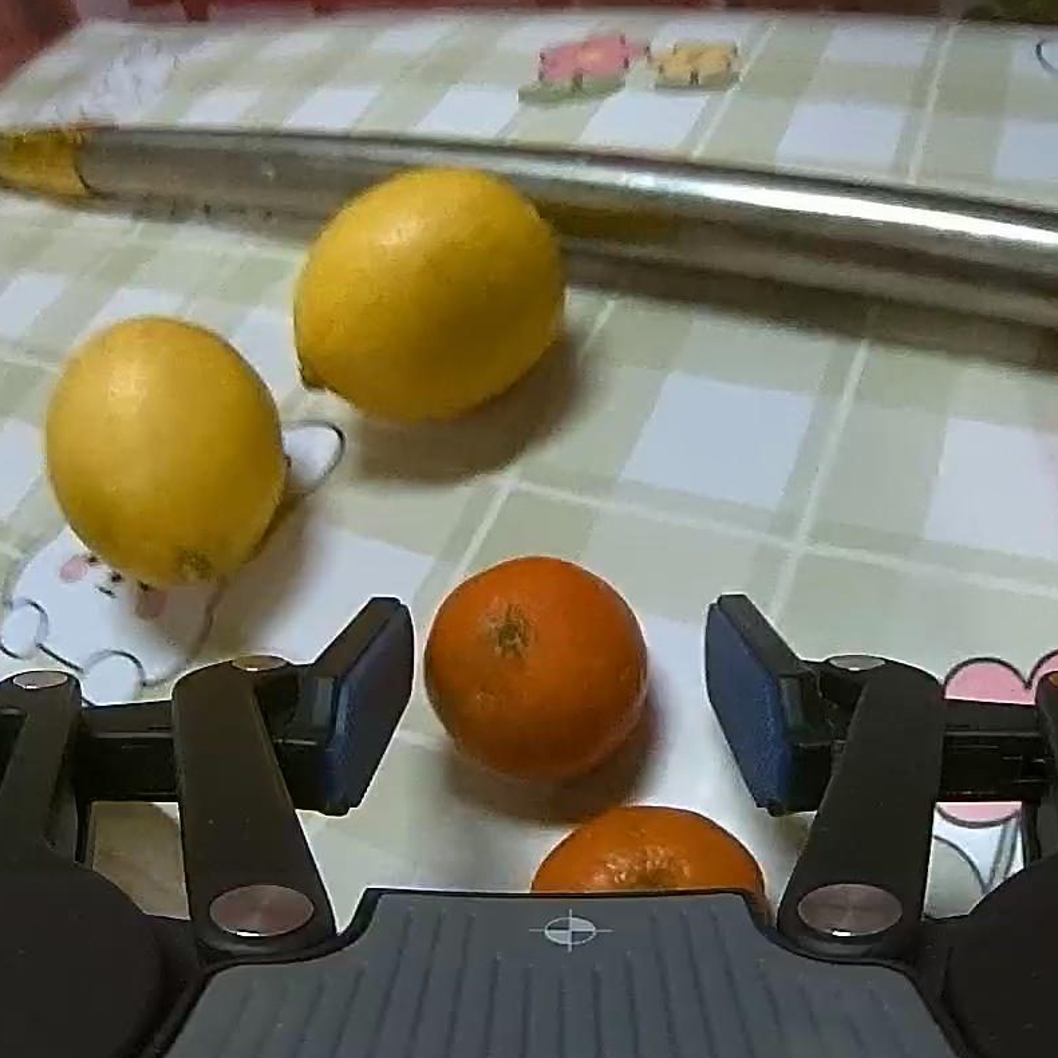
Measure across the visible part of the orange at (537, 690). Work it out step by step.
Actual size ≈ 3.4 cm
Opposite edges: (531, 557), (542, 786)
Apparent size = √((542 - 531)² + (786 - 557)²) = 229 px
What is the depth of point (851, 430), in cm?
21.1
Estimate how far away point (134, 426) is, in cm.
19.3
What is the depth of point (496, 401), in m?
0.242
